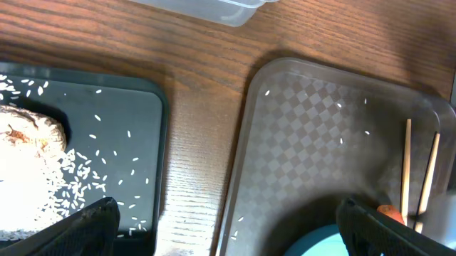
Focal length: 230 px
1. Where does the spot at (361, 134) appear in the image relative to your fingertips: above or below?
above
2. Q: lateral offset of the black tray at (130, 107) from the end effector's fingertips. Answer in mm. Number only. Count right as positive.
-106
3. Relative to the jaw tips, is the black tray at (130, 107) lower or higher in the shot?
higher
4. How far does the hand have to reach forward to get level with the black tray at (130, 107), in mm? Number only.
162
